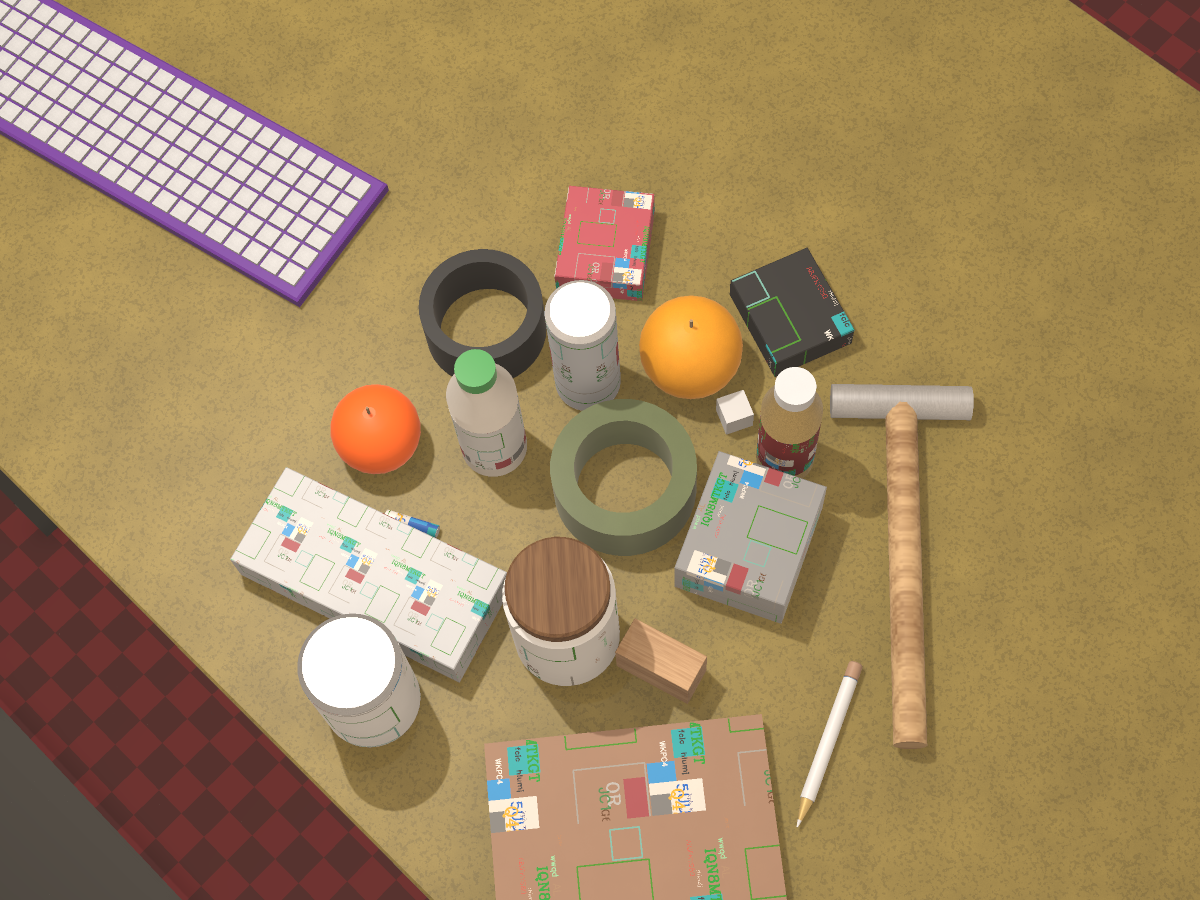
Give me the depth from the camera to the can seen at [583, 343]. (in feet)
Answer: That's 4.4 ft.
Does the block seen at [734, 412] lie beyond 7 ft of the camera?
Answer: Nope.
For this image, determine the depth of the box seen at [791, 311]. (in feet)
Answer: 4.8 ft from the camera.
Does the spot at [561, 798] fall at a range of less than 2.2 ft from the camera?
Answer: Nope.
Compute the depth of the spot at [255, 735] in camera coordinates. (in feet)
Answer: The camera is 7.7 ft from the spot at [255, 735].
